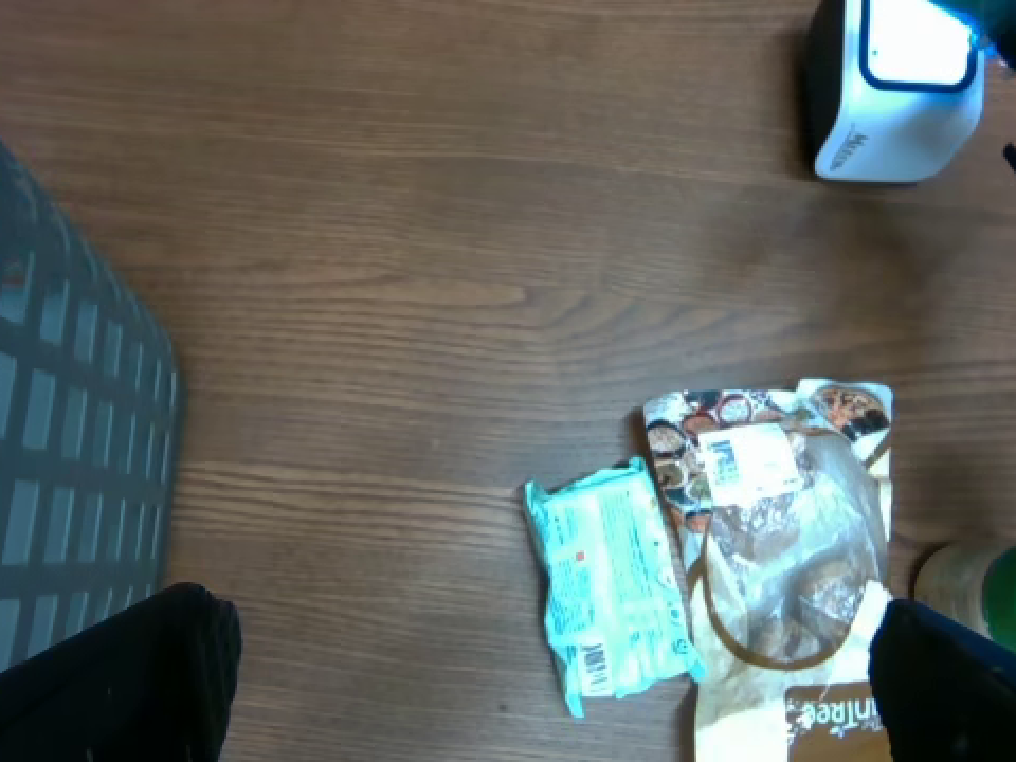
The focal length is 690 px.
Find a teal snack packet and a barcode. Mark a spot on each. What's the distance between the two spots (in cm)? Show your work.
Teal snack packet: pixel (617, 631), depth ≈ 36.0 cm
Barcode: pixel (724, 473), depth ≈ 37.2 cm
Gap across the image ≈ 10.1 cm
Depth gap = 37.2 - 36.0 = 1.2 cm
Distance = √(gap across the image² + depth gap²) = √(10.1² + 1.2²) = 10.2 cm
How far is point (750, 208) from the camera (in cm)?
45.2
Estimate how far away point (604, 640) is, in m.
0.360
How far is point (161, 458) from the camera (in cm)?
34.2
